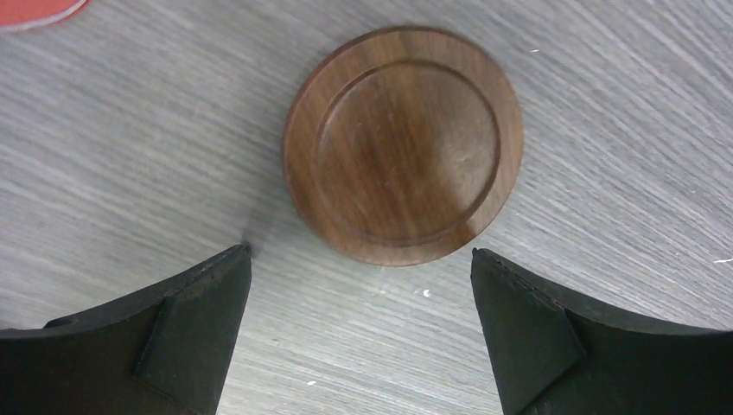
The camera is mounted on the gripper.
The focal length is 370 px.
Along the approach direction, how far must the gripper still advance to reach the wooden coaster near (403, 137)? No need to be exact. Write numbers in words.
Twenty-four millimetres
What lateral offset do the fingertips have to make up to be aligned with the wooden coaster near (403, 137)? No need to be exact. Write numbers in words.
Sixteen millimetres to the right
